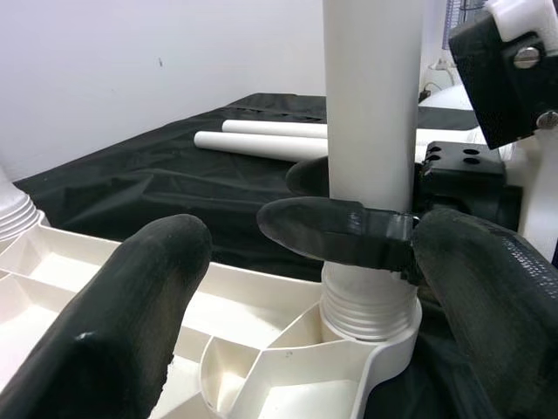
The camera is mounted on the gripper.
Give me the range from the camera to the spot at [390, 188].
A. 15.4 centimetres
B. 23.6 centimetres
A
Give me the range from the camera to the spot at [304, 391].
A. 18.9 centimetres
B. 13.3 centimetres
A
Give me the range from the camera to the spot at [404, 50].
A. 7.2 centimetres
B. 13.3 centimetres
C. 24.3 centimetres
D. 44.7 centimetres
B
Give me the range from the camera to the spot at [377, 246].
A. 13.7 centimetres
B. 23.1 centimetres
A
Give me the range from the camera to the spot at [58, 248].
A. 18.7 centimetres
B. 49.4 centimetres
C. 30.4 centimetres
D. 80.3 centimetres
C
Give me the range from the camera to the spot at [343, 301].
A. 31.9 centimetres
B. 90.0 centimetres
C. 19.0 centimetres
D. 53.6 centimetres
C
In this picture, how far from the camera is the spot at [230, 212]?
A. 32.7 centimetres
B. 8.6 centimetres
C. 13.5 centimetres
D. 21.0 centimetres
A
Estimate the distance that separates the spot at [230, 212] and the spot at [390, 188].
A. 30.3 centimetres
B. 19.8 centimetres
C. 46.3 centimetres
D. 71.0 centimetres
B
